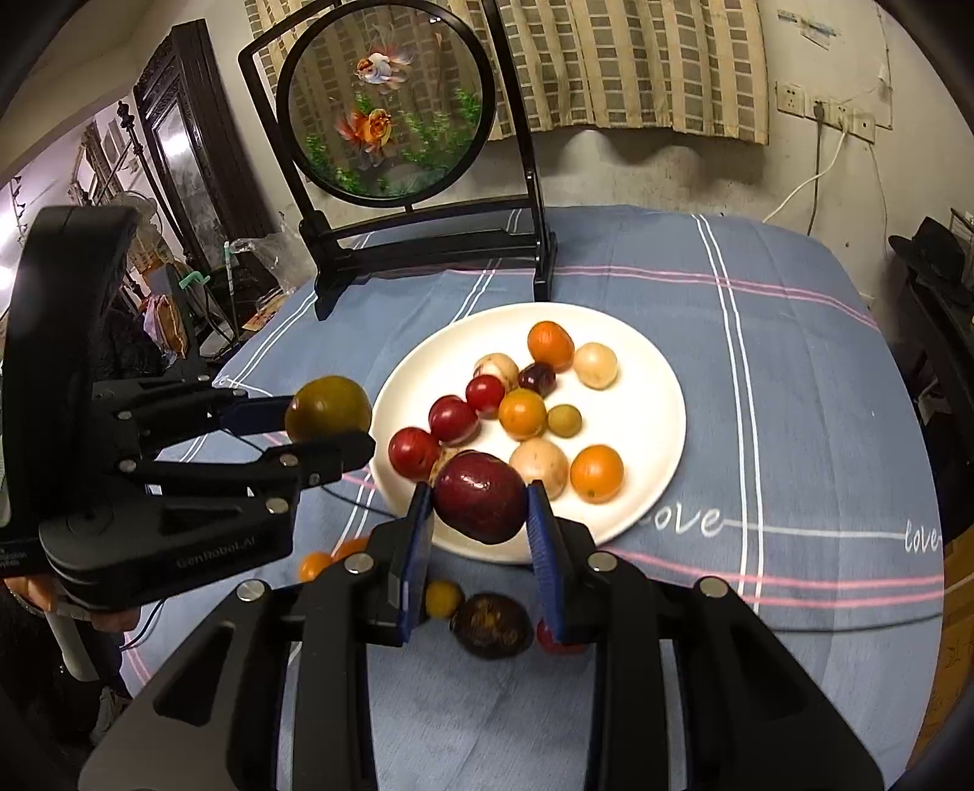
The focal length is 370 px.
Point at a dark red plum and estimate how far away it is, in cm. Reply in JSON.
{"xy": [480, 494], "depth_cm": 10.7}
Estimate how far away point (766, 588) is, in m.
0.17
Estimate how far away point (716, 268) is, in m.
0.37
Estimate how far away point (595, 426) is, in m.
0.29
